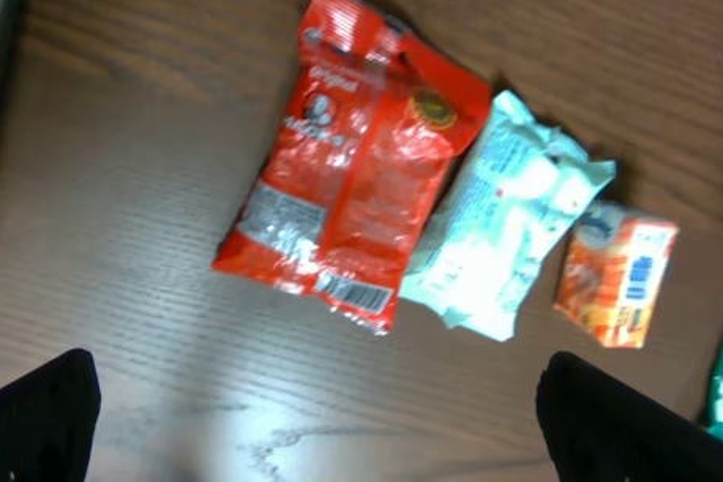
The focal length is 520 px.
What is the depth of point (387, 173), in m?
0.27
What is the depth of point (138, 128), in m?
0.28
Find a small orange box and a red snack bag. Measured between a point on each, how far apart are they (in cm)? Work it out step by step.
Small orange box: pixel (621, 239), depth: about 27.5 cm
Red snack bag: pixel (385, 108), depth: about 25.9 cm
Gap in the image plane: about 14.6 cm
Depth gap = 27.5 - 25.9 = 1.6 cm
Distance = sqrt(gap in the image plane^2 + depth gap^2) = sqrt(14.6^2 + 1.6^2) = 14.7 cm
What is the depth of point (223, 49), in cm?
27.9
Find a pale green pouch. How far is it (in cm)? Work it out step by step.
Location: (526, 187)
Opposite edges: (440, 315), (559, 130)
Apparent span = sqrt((559 - 440)^2 + (315 - 130)^2) = 220 px
Physical span: about 12.7 cm
Distance = focal length * physical span / apparent span = 520 * 12.7 / 220 = 30.0 cm
